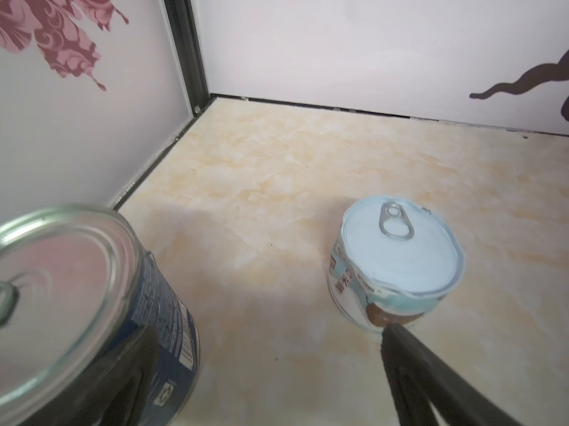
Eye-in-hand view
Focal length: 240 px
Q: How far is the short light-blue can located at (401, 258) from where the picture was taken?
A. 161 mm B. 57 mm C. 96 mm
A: A. 161 mm
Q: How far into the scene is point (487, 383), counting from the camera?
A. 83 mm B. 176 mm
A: B. 176 mm
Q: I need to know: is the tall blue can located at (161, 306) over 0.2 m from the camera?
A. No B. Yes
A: A. No
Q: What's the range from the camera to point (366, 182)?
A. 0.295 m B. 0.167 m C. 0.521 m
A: A. 0.295 m
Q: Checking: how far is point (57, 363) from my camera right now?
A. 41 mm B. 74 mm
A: B. 74 mm
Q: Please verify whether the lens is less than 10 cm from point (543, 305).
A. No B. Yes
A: A. No
